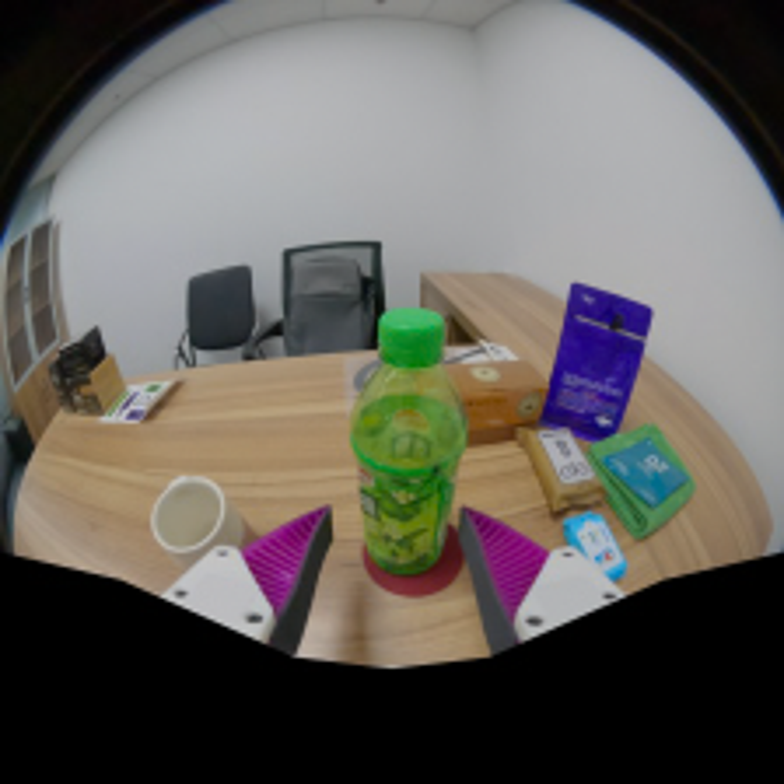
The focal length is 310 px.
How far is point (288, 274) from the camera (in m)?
1.12
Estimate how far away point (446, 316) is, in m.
0.94
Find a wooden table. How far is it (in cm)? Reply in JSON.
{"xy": [264, 439], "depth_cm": 36.4}
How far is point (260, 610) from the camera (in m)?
0.06
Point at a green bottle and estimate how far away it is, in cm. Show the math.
Pixel: (407, 481)
Edges: (351, 442), (463, 442)
Span in pixels = 463 - 351 = 112 px
Physical span ≈ 5.7 cm
Distance = focal length * physical span / span in pixels = 310 * 5.7 / 112 = 15.8 cm
